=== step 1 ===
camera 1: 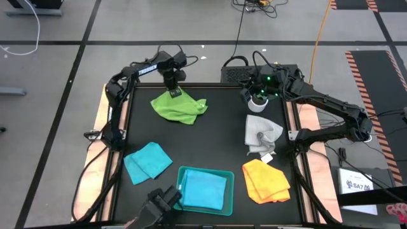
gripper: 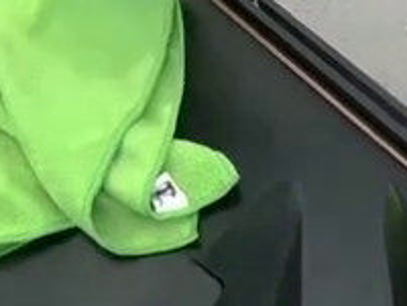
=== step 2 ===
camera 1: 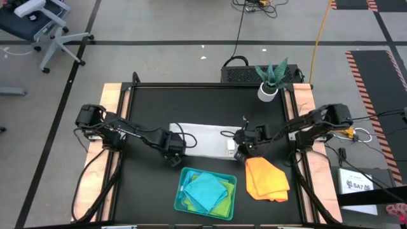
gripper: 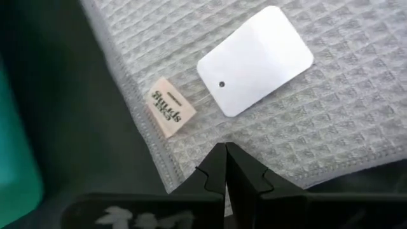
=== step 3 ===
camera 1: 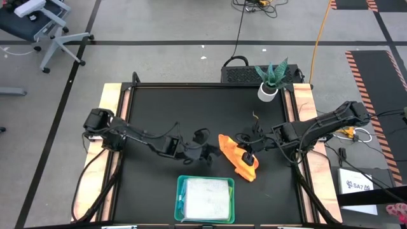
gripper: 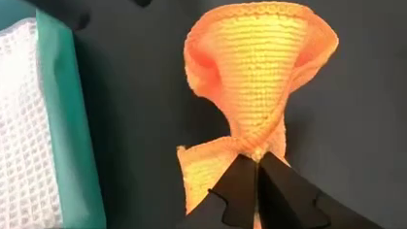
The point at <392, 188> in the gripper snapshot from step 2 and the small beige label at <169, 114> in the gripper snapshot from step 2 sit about 11.7 cm from each other.
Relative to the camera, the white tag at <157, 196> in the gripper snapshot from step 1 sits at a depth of 40.5 cm.
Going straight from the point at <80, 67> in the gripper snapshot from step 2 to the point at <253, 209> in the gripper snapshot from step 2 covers 14.6 cm.
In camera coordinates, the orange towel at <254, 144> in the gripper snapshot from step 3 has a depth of 10.4 cm.
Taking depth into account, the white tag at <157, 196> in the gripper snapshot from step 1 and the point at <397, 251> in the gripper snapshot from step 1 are 31.5 cm apart.
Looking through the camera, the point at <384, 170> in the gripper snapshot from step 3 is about 23.2 cm away.
